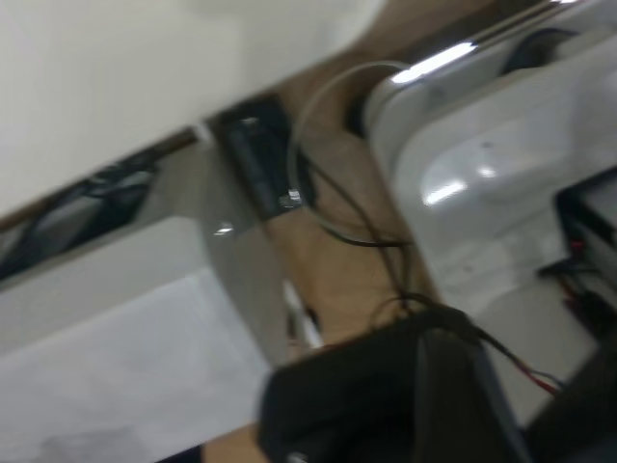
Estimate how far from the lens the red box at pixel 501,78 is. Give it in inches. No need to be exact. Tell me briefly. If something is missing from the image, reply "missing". missing
